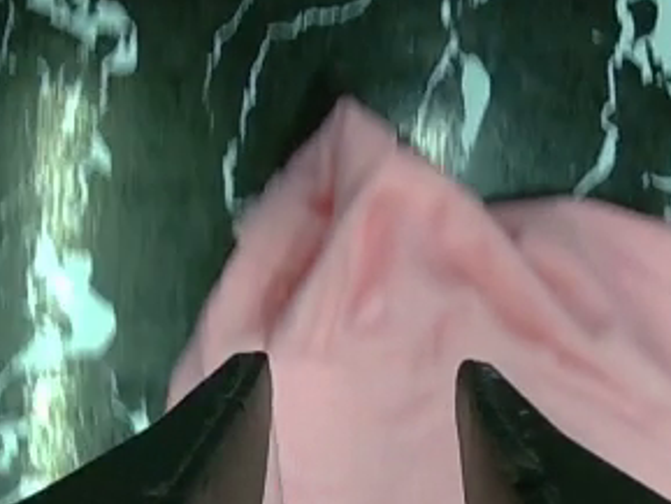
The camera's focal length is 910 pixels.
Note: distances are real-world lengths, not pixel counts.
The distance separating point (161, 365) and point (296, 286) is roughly 1.9 in.
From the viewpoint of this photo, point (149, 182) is 10.1 in away.
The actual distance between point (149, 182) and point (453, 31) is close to 3.7 in.
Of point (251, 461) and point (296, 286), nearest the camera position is point (251, 461).
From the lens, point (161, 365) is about 10.7 in away.
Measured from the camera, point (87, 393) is 10.7 in away.
